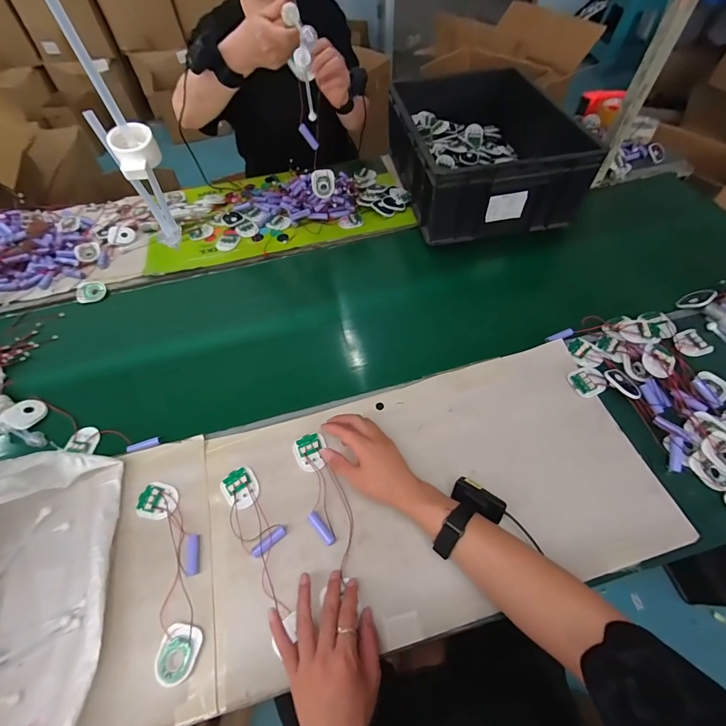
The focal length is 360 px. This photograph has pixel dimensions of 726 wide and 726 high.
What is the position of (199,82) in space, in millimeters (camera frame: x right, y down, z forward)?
(-315, -540, 691)

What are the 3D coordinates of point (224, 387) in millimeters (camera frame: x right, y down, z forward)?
(-328, 58, 851)

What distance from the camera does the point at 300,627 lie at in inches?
16.10

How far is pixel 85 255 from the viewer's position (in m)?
0.85

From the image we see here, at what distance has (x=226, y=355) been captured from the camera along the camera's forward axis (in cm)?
89.2

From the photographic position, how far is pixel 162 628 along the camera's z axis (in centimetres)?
45.3

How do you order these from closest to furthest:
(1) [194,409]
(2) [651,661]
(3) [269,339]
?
(2) [651,661] → (1) [194,409] → (3) [269,339]

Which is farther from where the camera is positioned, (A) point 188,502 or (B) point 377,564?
(A) point 188,502

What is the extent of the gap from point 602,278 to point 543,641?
1012mm

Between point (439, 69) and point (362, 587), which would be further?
point (439, 69)

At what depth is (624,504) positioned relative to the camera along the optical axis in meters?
0.51

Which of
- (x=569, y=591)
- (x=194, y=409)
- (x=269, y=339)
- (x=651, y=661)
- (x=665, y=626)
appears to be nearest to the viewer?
(x=651, y=661)

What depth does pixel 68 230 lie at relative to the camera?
35.85 inches

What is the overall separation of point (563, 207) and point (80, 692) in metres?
1.13

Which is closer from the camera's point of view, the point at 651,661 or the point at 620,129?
the point at 651,661

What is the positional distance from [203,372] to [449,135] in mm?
926

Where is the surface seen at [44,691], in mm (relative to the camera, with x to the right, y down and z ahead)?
(-385, 396, 433)

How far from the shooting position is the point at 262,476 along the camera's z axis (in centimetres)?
55.0

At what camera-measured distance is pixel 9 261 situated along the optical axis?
83.0 cm

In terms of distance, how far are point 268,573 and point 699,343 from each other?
2.624 ft

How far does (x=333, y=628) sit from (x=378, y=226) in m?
0.80

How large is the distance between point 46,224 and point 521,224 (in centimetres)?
116.9

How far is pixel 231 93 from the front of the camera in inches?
27.62
